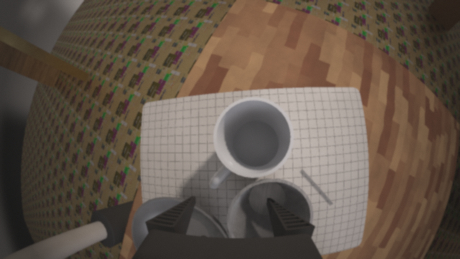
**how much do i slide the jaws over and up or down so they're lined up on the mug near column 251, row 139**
0.028m right, 0.054m up

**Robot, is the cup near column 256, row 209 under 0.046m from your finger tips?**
no

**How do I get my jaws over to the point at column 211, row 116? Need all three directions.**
0.032m left, 0.084m up, 0.099m forward

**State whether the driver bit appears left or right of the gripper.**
right

